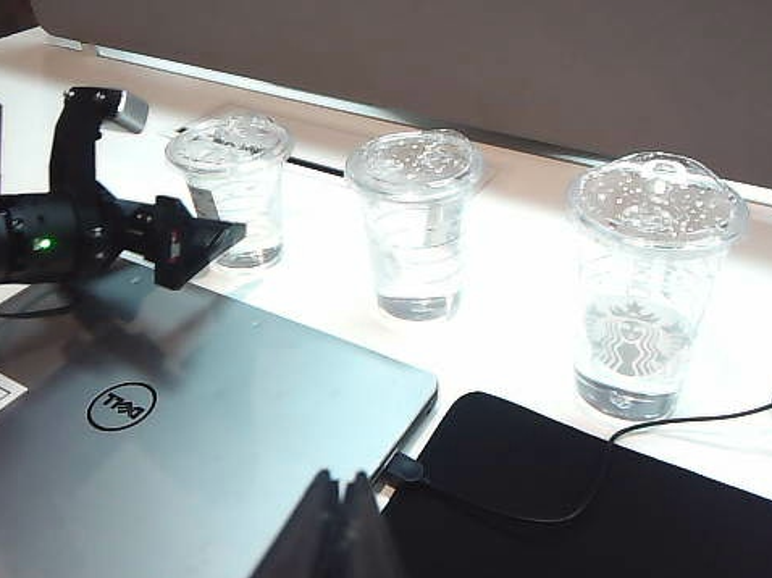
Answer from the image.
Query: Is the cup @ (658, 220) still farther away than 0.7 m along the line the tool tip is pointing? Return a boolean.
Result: false
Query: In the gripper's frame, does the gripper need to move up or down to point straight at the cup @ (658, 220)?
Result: down
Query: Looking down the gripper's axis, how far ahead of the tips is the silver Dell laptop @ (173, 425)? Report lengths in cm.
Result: 24.5 cm
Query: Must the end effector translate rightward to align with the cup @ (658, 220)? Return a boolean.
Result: true
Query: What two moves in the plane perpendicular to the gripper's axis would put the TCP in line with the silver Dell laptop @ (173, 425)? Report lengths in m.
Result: left 0.140 m; down 0.254 m
